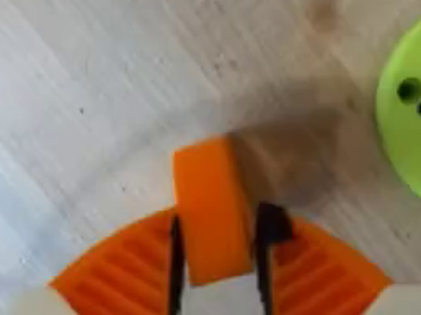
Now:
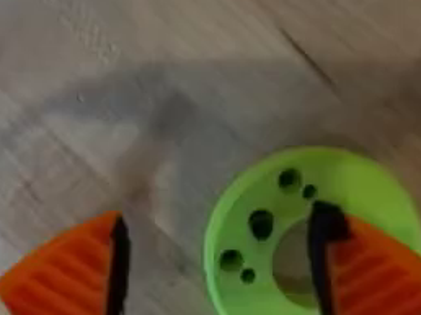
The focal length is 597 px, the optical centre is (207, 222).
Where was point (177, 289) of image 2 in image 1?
[343, 123]
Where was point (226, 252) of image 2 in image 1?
[403, 83]
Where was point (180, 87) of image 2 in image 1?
out of view
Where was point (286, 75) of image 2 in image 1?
out of view
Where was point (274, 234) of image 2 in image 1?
out of view
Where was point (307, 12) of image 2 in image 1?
out of view
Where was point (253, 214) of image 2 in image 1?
out of view
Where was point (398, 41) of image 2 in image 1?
out of view
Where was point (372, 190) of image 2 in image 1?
out of view
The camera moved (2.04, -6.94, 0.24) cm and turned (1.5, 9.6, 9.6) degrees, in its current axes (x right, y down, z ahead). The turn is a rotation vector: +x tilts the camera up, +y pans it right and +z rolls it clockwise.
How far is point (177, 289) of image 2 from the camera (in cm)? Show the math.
Match in image 1: (343, 123)
Lens distortion: small
Corrected for the turn = (343, 123) rotated by (-1.5, -9.6, -9.6) degrees = (224, 128)
Parallax in y = 128 - 289 = -161 px
Pixels from centre = 128 - 222 = -94 px
Depth = (focal length * move down - pixels from centre * move ahead) / parallax = (597 * (-6.94) - (-94) * 0.24) / (-161) = (-4143.18 - (-22.56)) / (-161) = -4120.62 / (-161) = 25.6 cm
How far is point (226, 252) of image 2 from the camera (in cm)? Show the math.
Match in image 1: (403, 83)
Lens distortion: small
Corrected for the turn = (403, 83) rotated by (-1.5, -9.6, -9.6) degrees = (273, 83)
Parallax in y = 83 - 252 = -169 px
Pixels from centre = 83 - 222 = -139 px
Depth = (focal length * move down - pixels from centre * move ahead) / parallax = (597 * (-6.94) - (-139) * 0.24) / (-169) = (-4143.18 - (-33.36)) / (-169) = -4109.82 / (-169) = 24.3 cm
